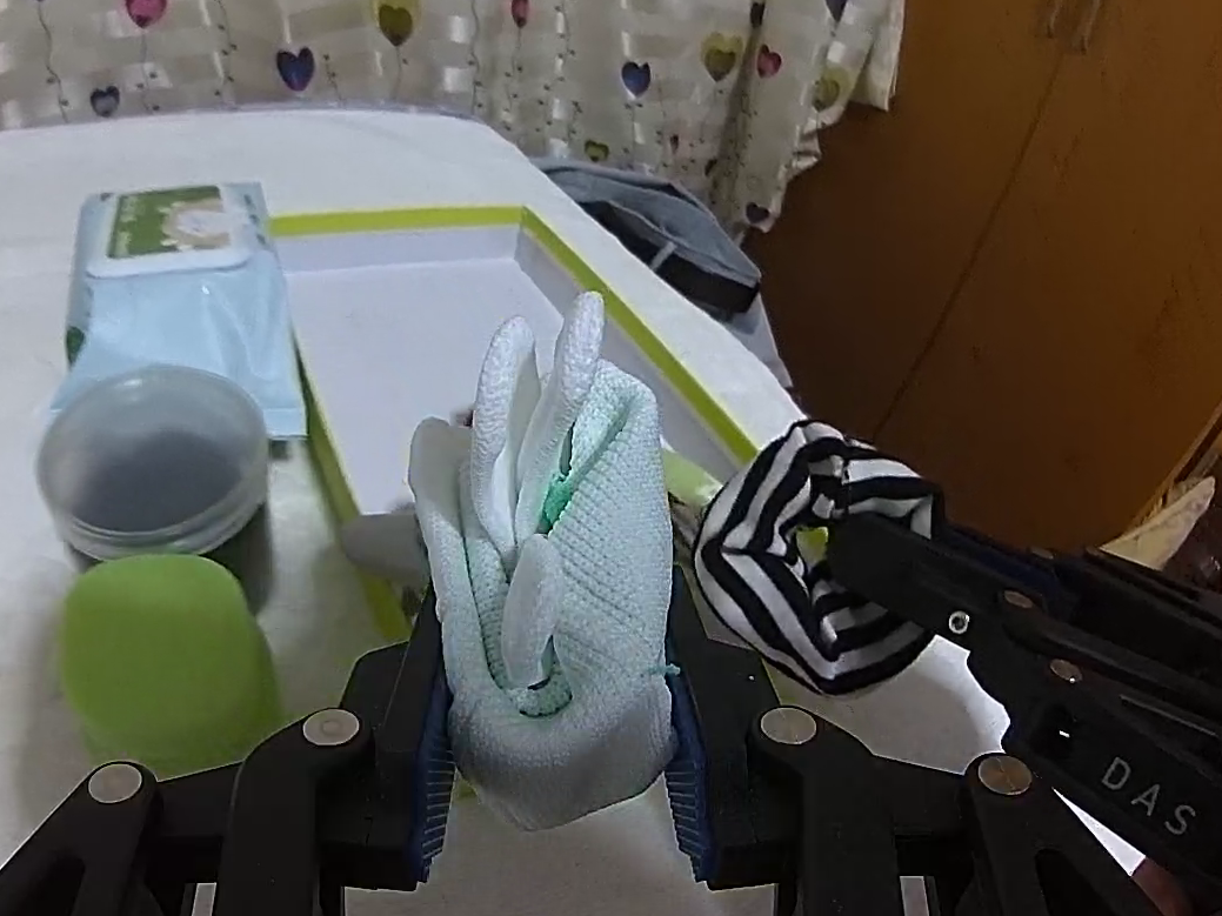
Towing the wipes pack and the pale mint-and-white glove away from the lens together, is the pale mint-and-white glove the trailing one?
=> Yes
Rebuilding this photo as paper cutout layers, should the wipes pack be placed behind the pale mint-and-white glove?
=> Yes
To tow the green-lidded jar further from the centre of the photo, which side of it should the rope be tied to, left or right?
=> Left
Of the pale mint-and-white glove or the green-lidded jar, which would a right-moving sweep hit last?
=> The pale mint-and-white glove
